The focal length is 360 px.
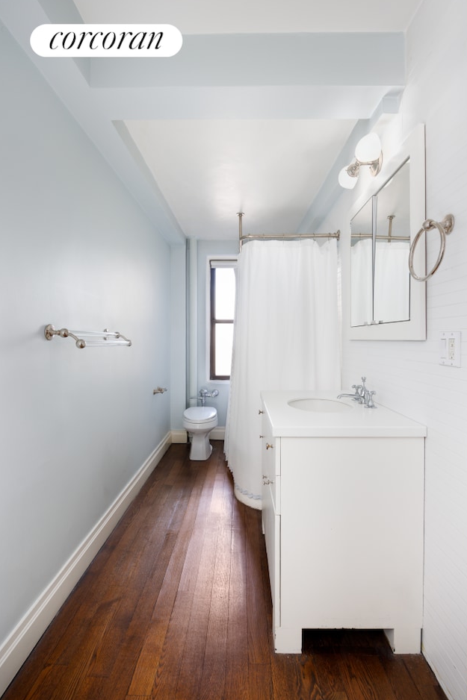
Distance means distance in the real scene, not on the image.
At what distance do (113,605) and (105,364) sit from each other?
1.18 m

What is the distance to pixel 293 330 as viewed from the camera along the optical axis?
2495mm

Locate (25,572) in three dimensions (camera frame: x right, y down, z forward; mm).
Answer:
(-754, 804, 1315)

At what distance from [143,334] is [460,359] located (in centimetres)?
233

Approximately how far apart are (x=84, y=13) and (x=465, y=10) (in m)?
1.32

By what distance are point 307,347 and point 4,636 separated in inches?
81.0

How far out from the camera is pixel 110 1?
1.34 metres

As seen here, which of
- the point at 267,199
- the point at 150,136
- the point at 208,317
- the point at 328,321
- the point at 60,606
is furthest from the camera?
the point at 208,317

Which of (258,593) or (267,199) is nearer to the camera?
(258,593)

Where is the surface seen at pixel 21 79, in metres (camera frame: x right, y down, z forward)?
(-0.76, -0.97, 1.30)

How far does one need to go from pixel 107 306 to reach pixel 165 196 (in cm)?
126

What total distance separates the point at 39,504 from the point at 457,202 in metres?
1.82

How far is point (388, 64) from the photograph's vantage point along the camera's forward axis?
1.47 meters

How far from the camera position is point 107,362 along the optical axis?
84.5 inches

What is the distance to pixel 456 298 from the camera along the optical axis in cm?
111

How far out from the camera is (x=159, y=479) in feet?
9.70

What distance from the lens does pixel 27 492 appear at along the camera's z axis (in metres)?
1.34

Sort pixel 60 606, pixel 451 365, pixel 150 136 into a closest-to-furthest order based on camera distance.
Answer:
pixel 451 365, pixel 60 606, pixel 150 136

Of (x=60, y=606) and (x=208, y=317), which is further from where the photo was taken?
(x=208, y=317)

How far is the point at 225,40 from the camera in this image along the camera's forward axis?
1492 millimetres

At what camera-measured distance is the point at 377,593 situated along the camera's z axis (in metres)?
1.30

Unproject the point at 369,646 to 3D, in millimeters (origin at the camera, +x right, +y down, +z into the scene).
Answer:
(505, 1102, 1344)

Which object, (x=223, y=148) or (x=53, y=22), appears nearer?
(x=53, y=22)
